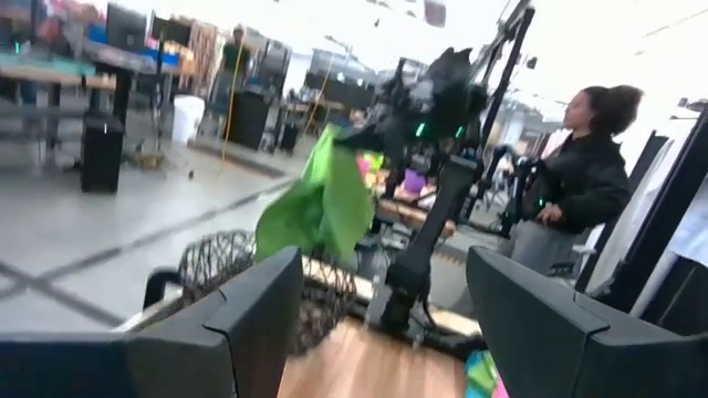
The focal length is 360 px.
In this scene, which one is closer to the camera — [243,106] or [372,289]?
[372,289]

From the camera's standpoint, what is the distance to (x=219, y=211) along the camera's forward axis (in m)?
3.289

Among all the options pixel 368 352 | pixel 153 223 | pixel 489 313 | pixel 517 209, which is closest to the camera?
pixel 489 313

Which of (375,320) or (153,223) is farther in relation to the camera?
(153,223)

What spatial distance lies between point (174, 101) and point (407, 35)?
3.447 meters

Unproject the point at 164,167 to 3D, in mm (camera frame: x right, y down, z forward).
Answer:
(-2168, -390, 4026)

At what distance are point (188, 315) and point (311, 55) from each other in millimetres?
5807

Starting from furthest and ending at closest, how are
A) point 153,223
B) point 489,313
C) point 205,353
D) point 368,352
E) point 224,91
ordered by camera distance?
point 224,91, point 153,223, point 368,352, point 489,313, point 205,353

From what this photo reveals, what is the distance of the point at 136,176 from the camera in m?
3.511

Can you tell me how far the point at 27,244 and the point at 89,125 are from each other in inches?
43.96

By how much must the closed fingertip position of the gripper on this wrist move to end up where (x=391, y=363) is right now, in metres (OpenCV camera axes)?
(0.054, 0.280, 0.552)

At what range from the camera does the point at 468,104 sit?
1.730 feet

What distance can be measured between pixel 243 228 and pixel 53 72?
187.8cm

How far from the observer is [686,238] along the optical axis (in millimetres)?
2598

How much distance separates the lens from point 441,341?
729mm

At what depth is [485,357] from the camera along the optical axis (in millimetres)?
699

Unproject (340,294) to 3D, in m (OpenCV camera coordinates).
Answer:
(-0.035, 0.202, 0.781)

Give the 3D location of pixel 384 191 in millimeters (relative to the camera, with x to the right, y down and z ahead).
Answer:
(148, -54, 1885)

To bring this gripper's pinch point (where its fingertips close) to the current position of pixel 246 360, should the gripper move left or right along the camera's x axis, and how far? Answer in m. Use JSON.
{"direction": "left", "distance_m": 0.030}

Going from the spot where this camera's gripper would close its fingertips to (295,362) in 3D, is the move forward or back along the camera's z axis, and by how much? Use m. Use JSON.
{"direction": "forward", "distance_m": 0.486}

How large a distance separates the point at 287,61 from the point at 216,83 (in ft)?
3.594

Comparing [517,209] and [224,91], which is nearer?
[517,209]

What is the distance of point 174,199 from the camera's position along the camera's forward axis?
3247 mm

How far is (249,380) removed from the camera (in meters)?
0.066

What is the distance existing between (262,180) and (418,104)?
4.213 metres

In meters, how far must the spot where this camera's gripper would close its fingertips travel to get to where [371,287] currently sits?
0.800

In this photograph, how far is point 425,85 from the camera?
505 mm
